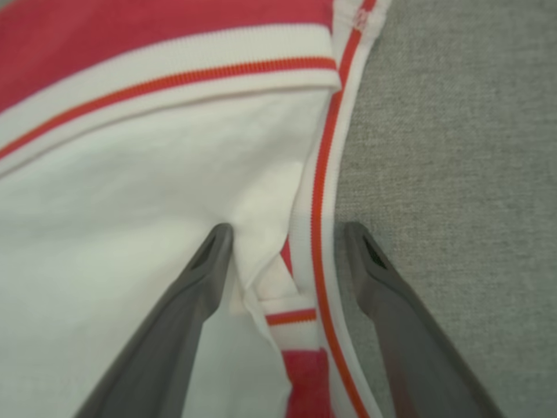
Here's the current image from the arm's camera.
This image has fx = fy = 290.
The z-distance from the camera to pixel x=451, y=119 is 9.3 cm.
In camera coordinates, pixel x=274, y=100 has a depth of 8.9 cm.
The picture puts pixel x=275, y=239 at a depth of 9.5 cm.
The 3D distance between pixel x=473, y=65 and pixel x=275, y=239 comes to 8.7 cm.
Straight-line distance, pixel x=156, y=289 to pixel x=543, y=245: 13.1 cm.
